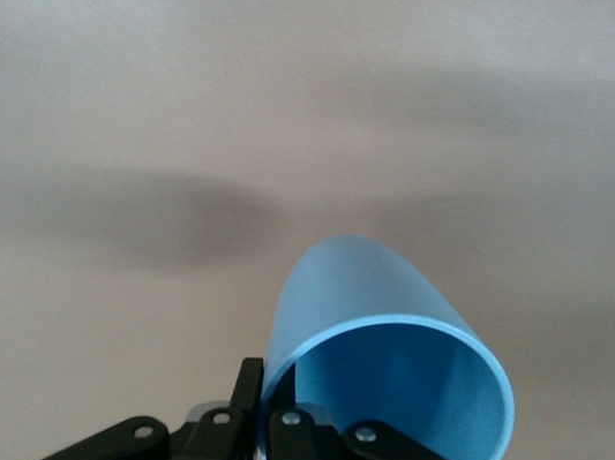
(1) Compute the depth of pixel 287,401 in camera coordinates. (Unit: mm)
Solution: 134 millimeters
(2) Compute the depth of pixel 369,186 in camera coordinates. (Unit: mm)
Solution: 329 millimeters
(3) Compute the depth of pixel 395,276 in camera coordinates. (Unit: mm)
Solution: 160 millimeters
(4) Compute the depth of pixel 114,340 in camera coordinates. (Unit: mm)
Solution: 369 millimeters
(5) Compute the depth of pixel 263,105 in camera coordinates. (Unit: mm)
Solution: 303 millimeters
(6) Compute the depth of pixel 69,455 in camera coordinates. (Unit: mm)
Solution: 101 millimeters
